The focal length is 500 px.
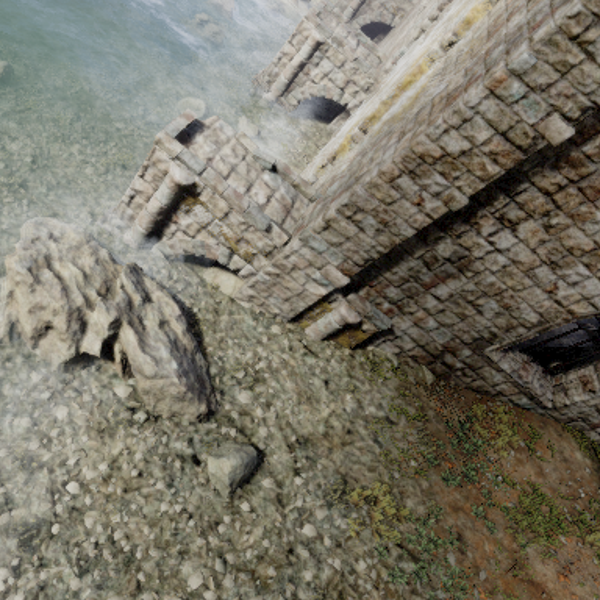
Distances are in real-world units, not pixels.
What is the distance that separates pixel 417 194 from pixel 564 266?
286 cm

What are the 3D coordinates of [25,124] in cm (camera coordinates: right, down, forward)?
(-699, -449, 1198)

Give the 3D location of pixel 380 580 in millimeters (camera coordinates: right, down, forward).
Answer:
(1274, 4436, 8825)

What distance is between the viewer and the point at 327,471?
31.8 ft

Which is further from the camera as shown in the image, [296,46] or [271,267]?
[296,46]

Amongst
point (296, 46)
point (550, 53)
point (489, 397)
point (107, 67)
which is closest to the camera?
point (550, 53)

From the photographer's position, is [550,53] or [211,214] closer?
[550,53]

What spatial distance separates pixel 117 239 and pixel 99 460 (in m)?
4.95

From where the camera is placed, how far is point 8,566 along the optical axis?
7.27 metres

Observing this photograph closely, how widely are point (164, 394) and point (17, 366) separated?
2.57 metres

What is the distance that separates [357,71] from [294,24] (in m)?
9.11

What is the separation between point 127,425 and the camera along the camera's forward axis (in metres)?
8.93

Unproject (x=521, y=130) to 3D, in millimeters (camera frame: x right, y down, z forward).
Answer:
(3174, -2462, 7046)

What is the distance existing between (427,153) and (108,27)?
1421 cm

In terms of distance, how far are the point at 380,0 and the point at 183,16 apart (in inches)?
399

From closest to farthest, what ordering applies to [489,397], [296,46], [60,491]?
[60,491], [489,397], [296,46]

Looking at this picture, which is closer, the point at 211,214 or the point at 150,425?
the point at 150,425

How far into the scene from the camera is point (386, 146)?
879cm

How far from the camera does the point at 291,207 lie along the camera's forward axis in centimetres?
1096

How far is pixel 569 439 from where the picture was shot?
37.5 ft

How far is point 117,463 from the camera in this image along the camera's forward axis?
8.54m

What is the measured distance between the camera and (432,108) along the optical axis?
798cm

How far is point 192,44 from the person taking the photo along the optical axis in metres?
18.1
